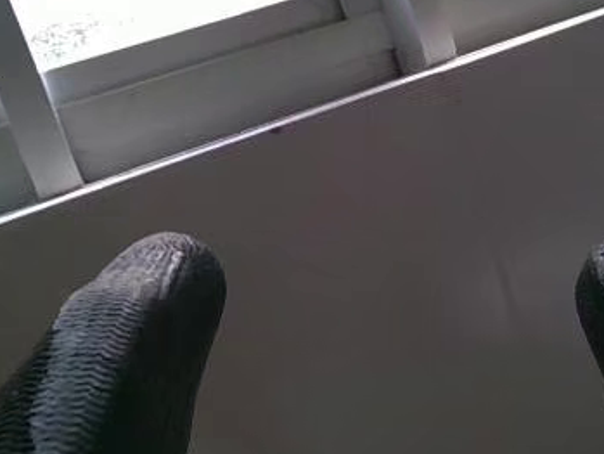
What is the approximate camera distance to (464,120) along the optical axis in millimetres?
294

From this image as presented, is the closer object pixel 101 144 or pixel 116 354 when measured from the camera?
pixel 116 354

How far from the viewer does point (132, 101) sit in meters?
0.337

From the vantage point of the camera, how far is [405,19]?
13.80 inches

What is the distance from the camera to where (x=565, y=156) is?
0.311m

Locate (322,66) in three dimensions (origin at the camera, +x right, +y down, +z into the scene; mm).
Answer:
(11, -83, 362)

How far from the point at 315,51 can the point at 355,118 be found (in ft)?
0.312

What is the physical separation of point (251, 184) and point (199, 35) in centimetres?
11.5

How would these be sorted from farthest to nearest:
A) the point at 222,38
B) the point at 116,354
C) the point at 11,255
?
1. the point at 222,38
2. the point at 11,255
3. the point at 116,354

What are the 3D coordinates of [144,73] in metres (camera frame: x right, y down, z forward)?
(-0.075, -0.074, 0.341)

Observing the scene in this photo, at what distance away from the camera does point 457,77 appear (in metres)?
0.292

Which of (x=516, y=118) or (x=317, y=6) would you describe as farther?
(x=317, y=6)

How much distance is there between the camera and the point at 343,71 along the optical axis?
365 millimetres

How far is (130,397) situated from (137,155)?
280 mm

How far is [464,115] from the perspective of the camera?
0.294 meters

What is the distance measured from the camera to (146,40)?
1.159ft

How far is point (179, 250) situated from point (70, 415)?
0.032 metres

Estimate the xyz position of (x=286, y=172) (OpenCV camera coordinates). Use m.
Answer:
(-0.006, -0.021, 0.273)

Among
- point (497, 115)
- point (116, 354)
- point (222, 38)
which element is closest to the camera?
point (116, 354)

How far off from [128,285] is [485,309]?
0.243 m

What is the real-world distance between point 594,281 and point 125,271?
0.060 m

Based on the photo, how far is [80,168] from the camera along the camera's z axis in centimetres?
33.1

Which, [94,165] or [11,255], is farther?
[94,165]
